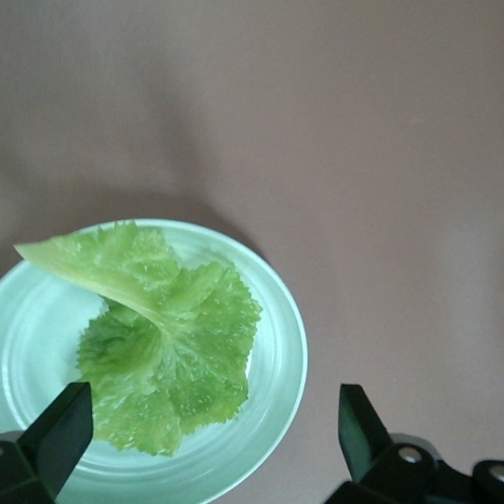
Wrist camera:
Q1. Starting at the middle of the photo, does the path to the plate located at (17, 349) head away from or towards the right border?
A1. away from

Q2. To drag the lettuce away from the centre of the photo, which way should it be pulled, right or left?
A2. left

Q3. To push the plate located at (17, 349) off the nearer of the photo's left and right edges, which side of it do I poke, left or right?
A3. right

